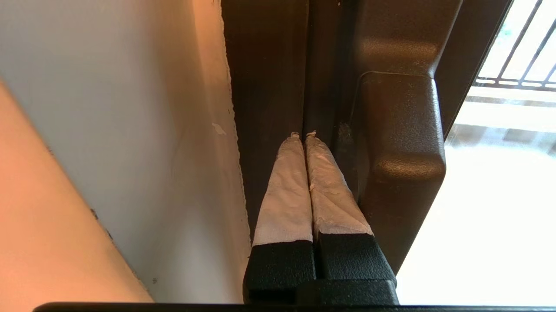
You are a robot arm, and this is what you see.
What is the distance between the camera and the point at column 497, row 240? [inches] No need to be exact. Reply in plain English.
The distance from the camera to the point at column 497, row 240 is 49 in.
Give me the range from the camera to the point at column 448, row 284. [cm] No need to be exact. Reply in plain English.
Relative to the camera, the point at column 448, row 284 sits at a depth of 112 cm.
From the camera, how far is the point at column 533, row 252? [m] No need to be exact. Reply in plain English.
The distance between the lens and the point at column 533, row 252 is 1.20 m.
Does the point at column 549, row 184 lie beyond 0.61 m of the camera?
Yep
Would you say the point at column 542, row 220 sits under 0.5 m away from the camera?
Nope
